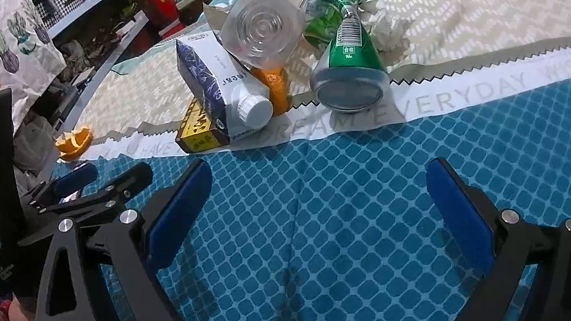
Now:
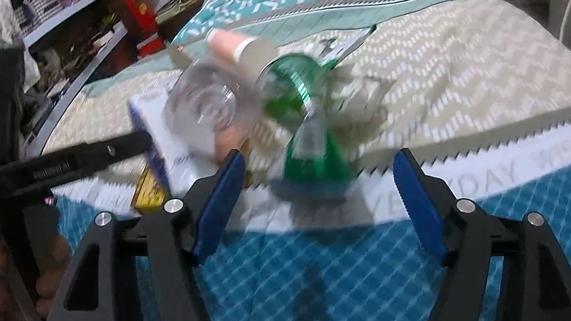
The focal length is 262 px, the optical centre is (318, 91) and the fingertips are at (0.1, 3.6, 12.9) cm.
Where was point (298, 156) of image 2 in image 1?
[341, 43]
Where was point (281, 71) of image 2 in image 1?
out of view
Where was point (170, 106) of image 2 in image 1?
[223, 34]
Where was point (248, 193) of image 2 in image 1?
[290, 112]
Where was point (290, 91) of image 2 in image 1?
[329, 8]
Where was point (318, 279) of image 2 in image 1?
[360, 170]
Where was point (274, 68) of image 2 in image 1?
out of view
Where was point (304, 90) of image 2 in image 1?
[342, 1]
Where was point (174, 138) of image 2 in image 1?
[224, 63]
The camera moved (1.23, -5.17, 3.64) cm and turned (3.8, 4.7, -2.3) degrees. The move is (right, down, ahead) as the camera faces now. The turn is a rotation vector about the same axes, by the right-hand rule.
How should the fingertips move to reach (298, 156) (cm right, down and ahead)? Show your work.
In image 1: (341, 43)
Lens distortion: small
Corrected for the turn = (341, 43) rotated by (-3.8, -4.7, 2.3) degrees = (321, 61)
Shift in y = 61 - 156 = -95 px
Pixels from centre = 61 - 91 = -30 px
Depth = (focal length * move down - pixels from centre * move ahead) / shift = (262 * (-5.17) - (-30) * 3.64) / (-95) = (-1354.54 - (-109.2)) / (-95) = -1245.34 / (-95) = 13.1 cm
Right of the camera = (x - centre x) * depth / focal length = (298 - 318) * 13.1 / 262 = -1.0 cm
Down from the camera = (y - centre y) * depth / focal length = (156 - 91) * 13.1 / 262 = 3.2 cm
From the fingertips = (right, down, depth) - fingertips = (-1.0, 3.2, 13.1) - (0.1, 3.6, 12.9) = (-1.1, -0.4, 0.2) cm
Is that point where the fingertips would close? yes
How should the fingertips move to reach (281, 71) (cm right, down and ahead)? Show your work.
In image 1: out of view, so can't triangulate
Depth by eye ≈ 16.7 cm
Right of the camera = (x - centre x) * depth / focal length = (281 - 318) * 16.7 / 262 = -2.4 cm
Down from the camera = (y - centre y) * depth / focal length = (71 - 91) * 16.7 / 262 = -1.3 cm
From the fingertips = (right, down, depth) - fingertips = (-2.4, -1.3, 16.7) - (0.1, 3.6, 12.9) = (-2.5, -4.9, 3.8) cm
Is that point where the fingertips would close? no
